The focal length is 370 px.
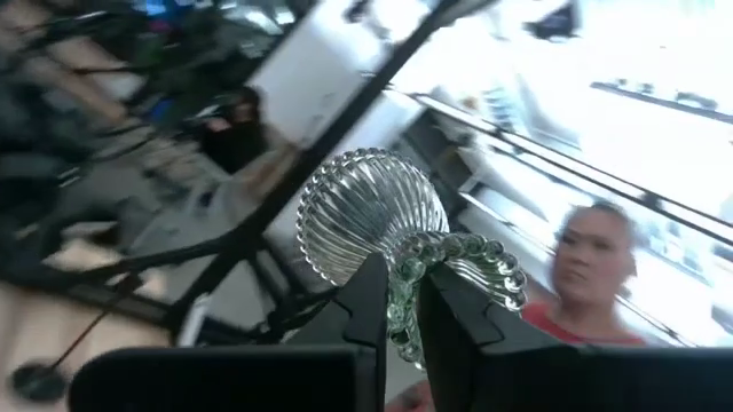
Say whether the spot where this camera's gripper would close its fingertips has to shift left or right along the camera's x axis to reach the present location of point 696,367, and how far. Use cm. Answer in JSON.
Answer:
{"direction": "right", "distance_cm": 2.1}

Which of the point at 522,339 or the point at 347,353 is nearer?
the point at 347,353

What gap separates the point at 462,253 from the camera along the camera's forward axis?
0.118m

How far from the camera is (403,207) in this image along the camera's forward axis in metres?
0.150

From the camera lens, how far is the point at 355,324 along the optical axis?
65mm

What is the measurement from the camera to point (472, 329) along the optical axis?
6.4cm

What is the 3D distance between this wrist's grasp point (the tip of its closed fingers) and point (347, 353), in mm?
75

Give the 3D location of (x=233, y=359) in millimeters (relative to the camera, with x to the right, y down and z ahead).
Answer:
(-13, 14, 35)

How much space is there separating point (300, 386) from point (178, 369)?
0.012m

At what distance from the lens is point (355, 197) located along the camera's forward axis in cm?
15.7

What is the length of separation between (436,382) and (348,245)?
0.261 ft

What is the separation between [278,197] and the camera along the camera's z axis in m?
0.827

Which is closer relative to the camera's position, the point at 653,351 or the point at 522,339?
the point at 653,351

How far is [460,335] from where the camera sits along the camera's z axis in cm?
6.5

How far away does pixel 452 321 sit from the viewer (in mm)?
69

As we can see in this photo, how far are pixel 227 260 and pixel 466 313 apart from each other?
85.8cm

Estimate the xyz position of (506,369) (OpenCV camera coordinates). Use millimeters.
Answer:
(18, 21, 49)

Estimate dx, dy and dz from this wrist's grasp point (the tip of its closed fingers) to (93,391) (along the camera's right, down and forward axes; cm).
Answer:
(-3.7, -0.1, -7.3)

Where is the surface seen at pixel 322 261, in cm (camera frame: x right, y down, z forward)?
(-2.0, 2.2, 15.9)

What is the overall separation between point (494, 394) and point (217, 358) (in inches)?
1.52

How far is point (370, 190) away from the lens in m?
0.156
